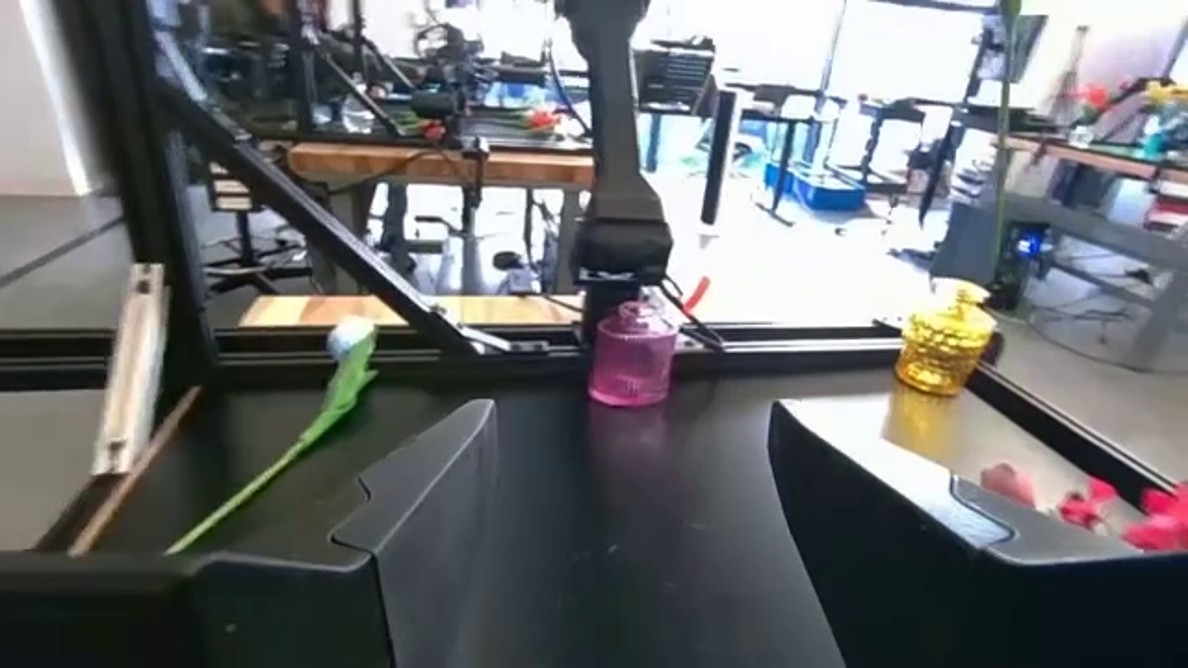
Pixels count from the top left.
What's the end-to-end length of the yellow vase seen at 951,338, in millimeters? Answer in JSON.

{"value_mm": 112}

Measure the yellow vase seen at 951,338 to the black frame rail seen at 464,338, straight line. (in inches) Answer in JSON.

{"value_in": 17.2}

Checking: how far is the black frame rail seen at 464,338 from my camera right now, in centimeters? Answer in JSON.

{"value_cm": 52.3}

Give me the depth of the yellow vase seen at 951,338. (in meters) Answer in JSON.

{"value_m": 0.547}

